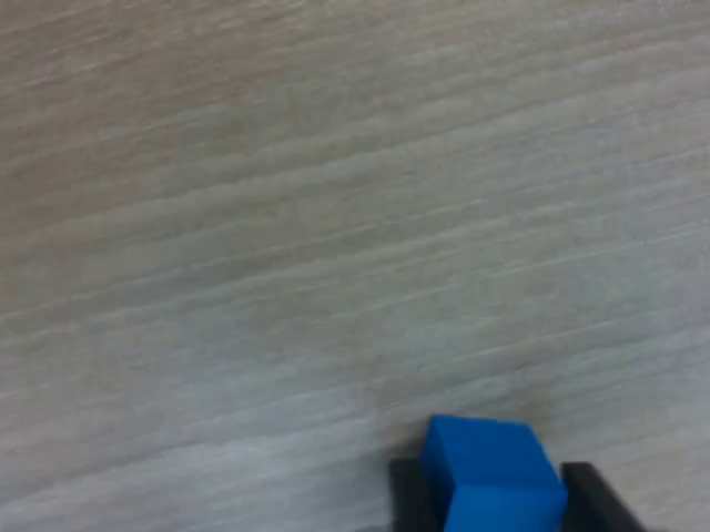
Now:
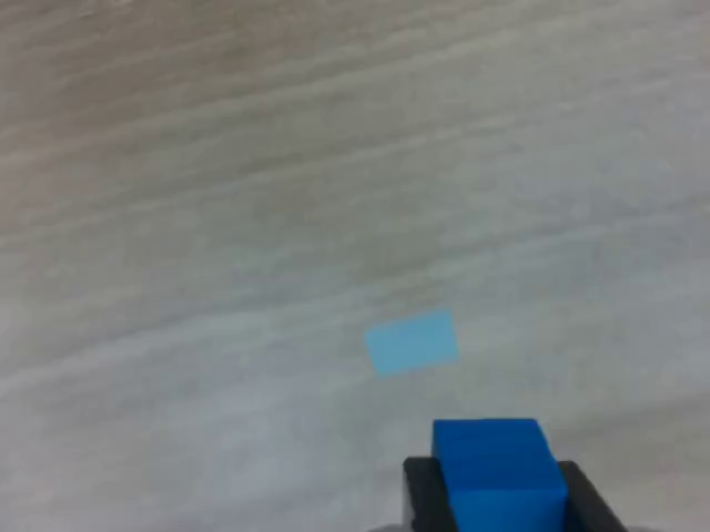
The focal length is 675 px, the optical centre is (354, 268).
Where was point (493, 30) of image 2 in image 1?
[555, 101]
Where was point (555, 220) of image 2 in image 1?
[627, 328]
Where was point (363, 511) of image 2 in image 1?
out of view
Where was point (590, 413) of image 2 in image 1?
out of view
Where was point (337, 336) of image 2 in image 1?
[354, 467]
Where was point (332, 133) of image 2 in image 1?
[349, 227]
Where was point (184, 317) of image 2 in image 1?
[163, 448]
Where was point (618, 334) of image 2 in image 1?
[700, 461]
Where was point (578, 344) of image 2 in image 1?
[651, 473]
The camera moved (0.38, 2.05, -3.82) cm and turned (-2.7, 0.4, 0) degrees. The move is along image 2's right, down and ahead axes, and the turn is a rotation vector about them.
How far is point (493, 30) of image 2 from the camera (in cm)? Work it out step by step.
In image 1: (555, 101)
Lens distortion: small
Corrected for the turn = (555, 101) rotated by (2.7, -0.4, 0) degrees = (552, 67)
Parallax in x = 552 − 493 = 59 px
Pixels from centre = 552 − 354 = 198 px
Depth = (focal length × move right − pixels from centre × move ahead) / parallax = (675 × 0.38 − 198 × (-3.82)) / 59 = (256.5 − (-756.36)) / 59 = 1012.86 / 59 = 17.2 cm
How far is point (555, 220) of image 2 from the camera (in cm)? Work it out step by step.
In image 1: (627, 328)
Lens distortion: small
Corrected for the turn = (627, 328) rotated by (2.7, -0.4, 0) degrees = (621, 296)
Parallax in y = 296 − 220 = 76 px
Pixels from centre = 296 − 268 = 28 px
Depth = (focal length × move down − pixels from centre × move ahead) / parallax = (675 × 2.05 − 28 × (-3.82)) / 76 = (1383.75 − (-106.96)) / 76 = 1490.71 / 76 = 19.6 cm
